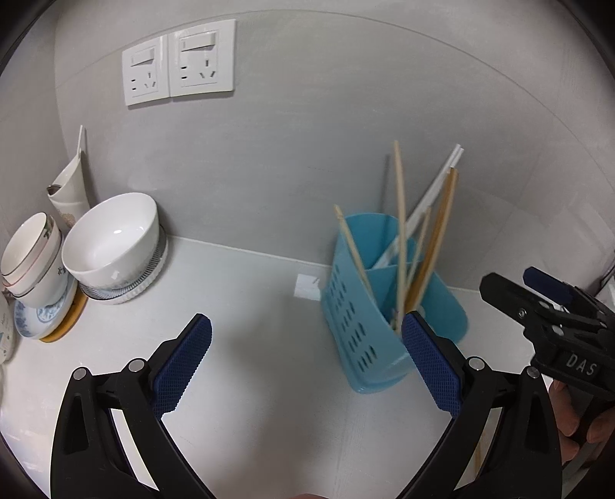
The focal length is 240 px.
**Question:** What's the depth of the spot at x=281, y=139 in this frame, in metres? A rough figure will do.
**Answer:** It's about 0.24m away.

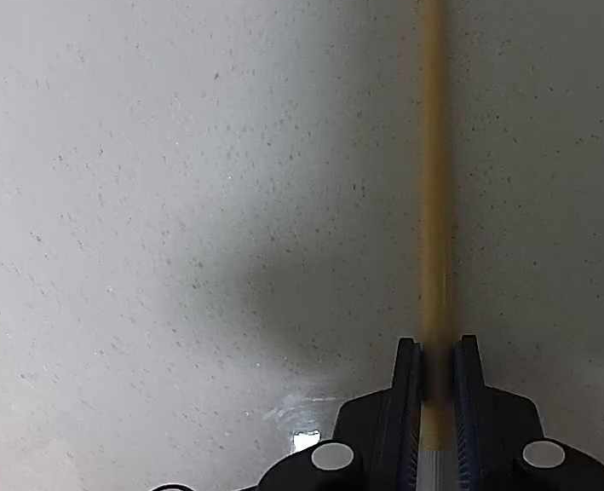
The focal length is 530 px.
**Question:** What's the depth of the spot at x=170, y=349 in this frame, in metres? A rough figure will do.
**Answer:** It's about 0.14m away.

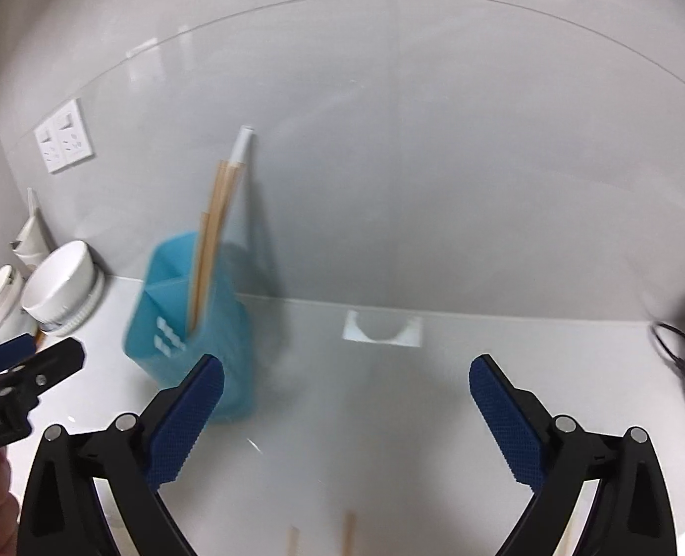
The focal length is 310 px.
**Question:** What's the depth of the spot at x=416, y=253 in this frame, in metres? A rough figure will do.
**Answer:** It's about 0.30m away.

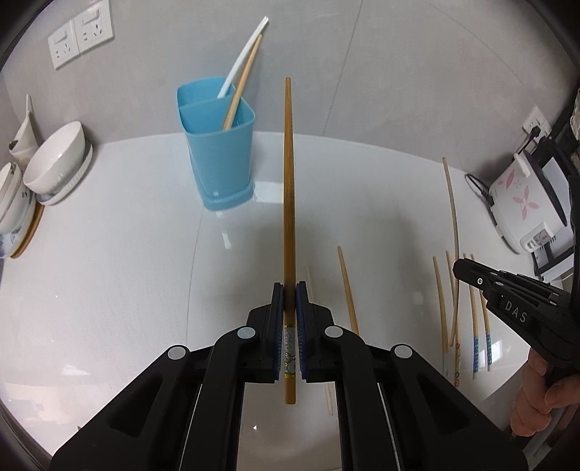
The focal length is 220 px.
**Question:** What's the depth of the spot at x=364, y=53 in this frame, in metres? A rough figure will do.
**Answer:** It's about 0.24m away.

